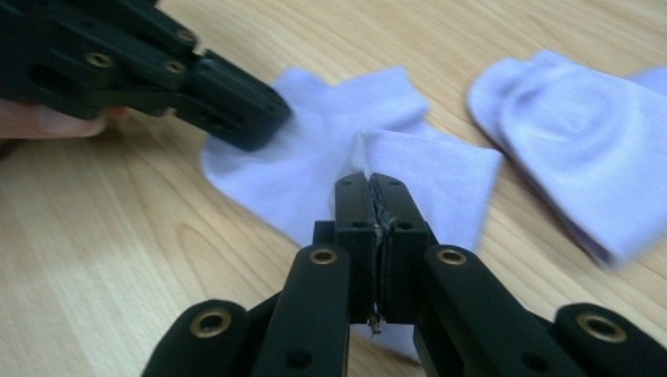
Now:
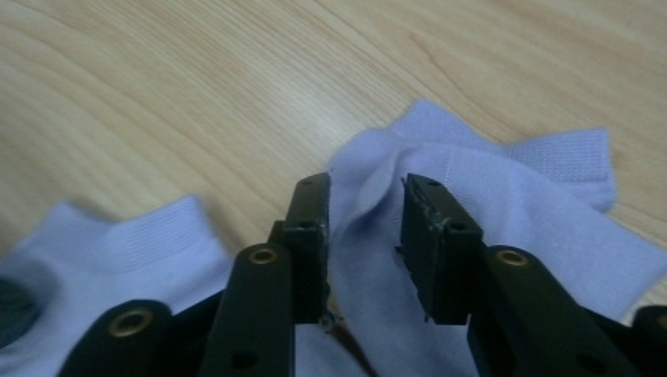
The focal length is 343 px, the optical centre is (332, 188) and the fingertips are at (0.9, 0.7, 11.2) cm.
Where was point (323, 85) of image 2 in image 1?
[465, 36]
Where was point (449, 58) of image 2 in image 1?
[559, 32]
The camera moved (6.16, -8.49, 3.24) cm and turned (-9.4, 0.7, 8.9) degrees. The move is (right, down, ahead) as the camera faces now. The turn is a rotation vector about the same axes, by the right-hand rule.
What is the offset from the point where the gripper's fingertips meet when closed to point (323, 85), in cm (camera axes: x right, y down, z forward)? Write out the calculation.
Same point in image 1: (465, 36)
Lens distortion: small
Without the rotation = (465, 36) rotated by (9.4, -0.7, -8.9) degrees = (441, -57)
Disparity in y = -57 − 85 = -142 px
Pixels from centre = -57 − 188 = -245 px
Depth = (focal length × move down − pixels from centre × move ahead) / disparity = (343 × (-8.49) − (-245) × 3.24) / (-142) = (-2912.07 − (-793.8)) / (-142) = -2118.27 / (-142) = 14.9 cm
Right of the camera = (x − centre x) × depth / focal length = (323 − 332) × 14.9 / 343 = -0.4 cm
Down from the camera = (y − centre y) × depth / focal length = (85 − 188) × 14.9 / 343 = -4.5 cm
From the fingertips = (right, down, depth) − fingertips = (-0.4, -4.5, 14.9) − (0.9, 0.7, 11.2) = (-1.3, -5.2, 3.7) cm
Would closing now pinch that exact spot? no
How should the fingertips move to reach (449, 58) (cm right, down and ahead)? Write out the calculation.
Same point in image 1: (559, 32)
Lens distortion: small
Without the rotation = (559, 32) rotated by (9.4, -0.7, -8.9) degrees = (542, -78)
Disparity in y = -78 − 58 = -136 px
Pixels from centre = -78 − 188 = -266 px
Depth = (focal length × move down − pixels from centre × move ahead) / disparity = (343 × (-8.49) − (-266) × 3.24) / (-136) = (-2912.07 − (-861.84)) / (-136) = -2050.23 / (-136) = 15.1 cm
Right of the camera = (x − centre x) × depth / focal length = (449 − 332) × 15.1 / 343 = 5.2 cm
Down from the camera = (y − centre y) × depth / focal length = (58 − 188) × 15.1 / 343 = -5.7 cm
From the fingertips = (right, down, depth) − fingertips = (5.2, -5.7, 15.1) − (0.9, 0.7, 11.2) = (4.3, -6.4, 3.9) cm
Would closing now pinch that exact spot? no
